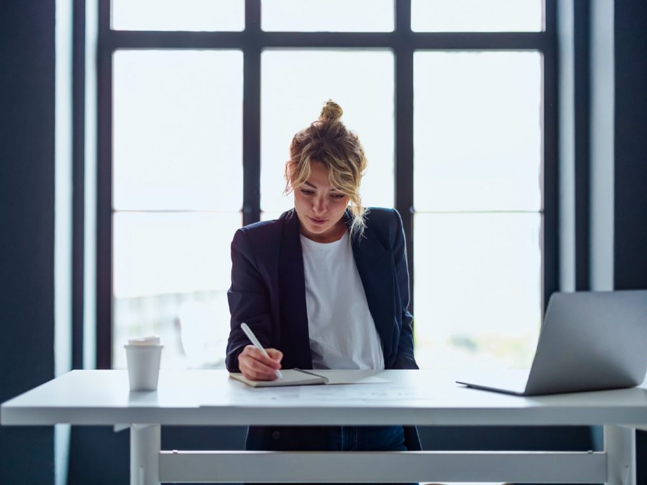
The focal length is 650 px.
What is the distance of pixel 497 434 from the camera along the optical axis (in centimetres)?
263

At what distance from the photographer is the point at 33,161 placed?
2480mm

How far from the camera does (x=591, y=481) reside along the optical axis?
1.41m

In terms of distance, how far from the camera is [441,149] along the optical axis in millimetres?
2804

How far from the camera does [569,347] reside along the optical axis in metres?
1.18

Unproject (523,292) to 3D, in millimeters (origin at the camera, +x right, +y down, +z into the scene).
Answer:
(866, 218, 2807)

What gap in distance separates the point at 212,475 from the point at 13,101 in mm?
1792

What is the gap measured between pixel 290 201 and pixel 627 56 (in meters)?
1.43

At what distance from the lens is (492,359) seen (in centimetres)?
280

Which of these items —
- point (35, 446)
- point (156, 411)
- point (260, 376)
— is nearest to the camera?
point (156, 411)

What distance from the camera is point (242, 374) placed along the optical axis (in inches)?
57.0

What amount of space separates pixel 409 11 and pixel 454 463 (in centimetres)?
205

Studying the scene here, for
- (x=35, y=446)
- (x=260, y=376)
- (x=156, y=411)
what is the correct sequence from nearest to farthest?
(x=156, y=411)
(x=260, y=376)
(x=35, y=446)

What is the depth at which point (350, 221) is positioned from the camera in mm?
1839

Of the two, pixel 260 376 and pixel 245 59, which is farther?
pixel 245 59

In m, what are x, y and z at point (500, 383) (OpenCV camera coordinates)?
(0.36, 0.29, 1.33)

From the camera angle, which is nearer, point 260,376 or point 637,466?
point 260,376

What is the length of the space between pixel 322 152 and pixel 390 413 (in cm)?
81

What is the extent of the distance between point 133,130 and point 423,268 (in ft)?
4.56

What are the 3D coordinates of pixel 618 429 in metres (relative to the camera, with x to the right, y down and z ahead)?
(0.63, 0.40, 1.38)

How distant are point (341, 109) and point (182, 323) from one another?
4.58 ft

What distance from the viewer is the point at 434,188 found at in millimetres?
2794

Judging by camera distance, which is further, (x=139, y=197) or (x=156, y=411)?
(x=139, y=197)
